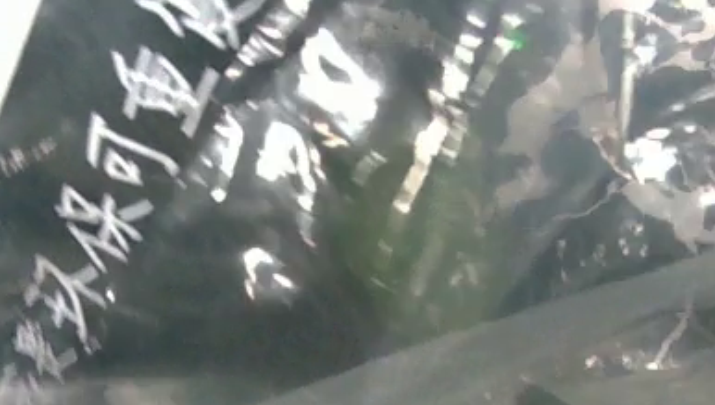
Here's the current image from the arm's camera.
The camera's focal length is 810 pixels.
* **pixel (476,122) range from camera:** 17.7 cm
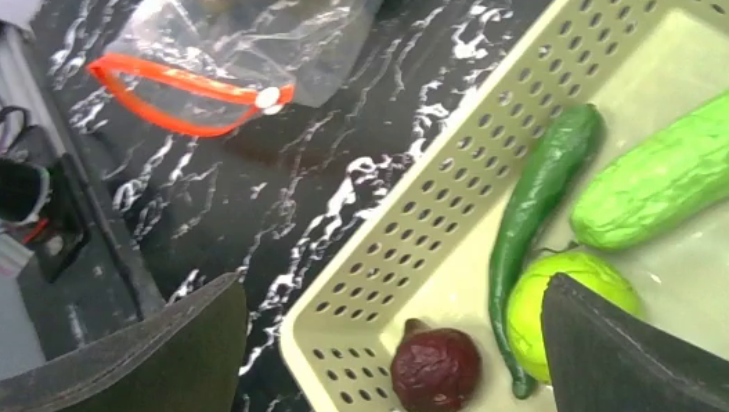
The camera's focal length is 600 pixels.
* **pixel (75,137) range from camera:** 66.1 cm
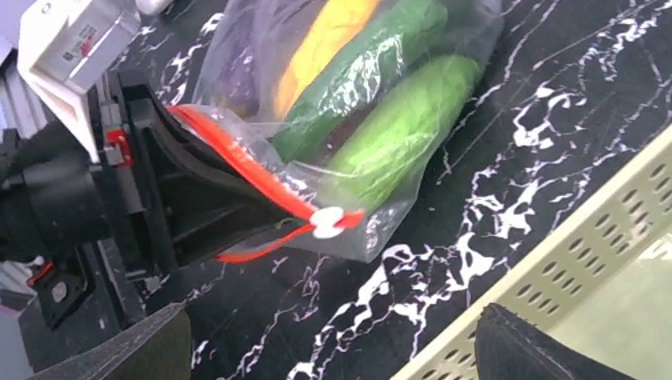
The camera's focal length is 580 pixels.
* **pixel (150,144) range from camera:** 27.8 cm
